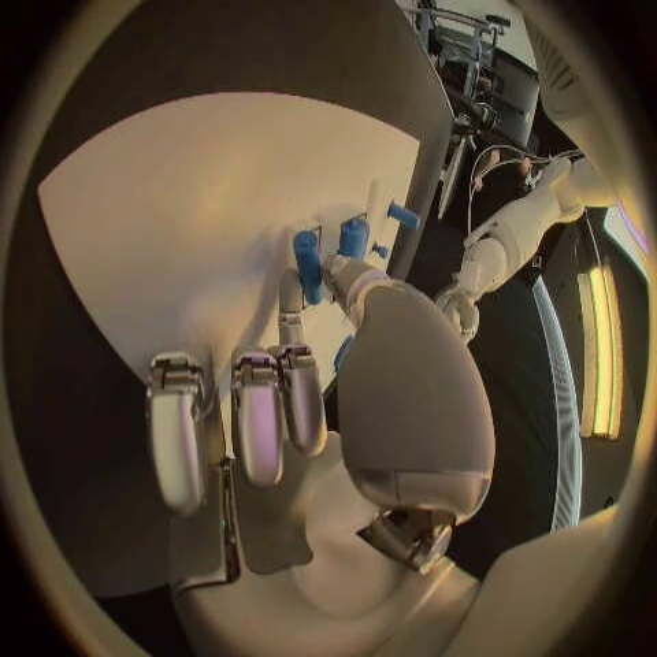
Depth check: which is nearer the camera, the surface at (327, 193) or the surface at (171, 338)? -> the surface at (171, 338)
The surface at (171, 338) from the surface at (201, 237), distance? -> ~1.8 inches
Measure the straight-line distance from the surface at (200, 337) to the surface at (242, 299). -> ~1.3 inches
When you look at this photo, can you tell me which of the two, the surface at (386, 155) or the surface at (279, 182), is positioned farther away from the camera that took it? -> the surface at (386, 155)
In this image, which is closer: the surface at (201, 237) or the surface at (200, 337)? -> the surface at (201, 237)
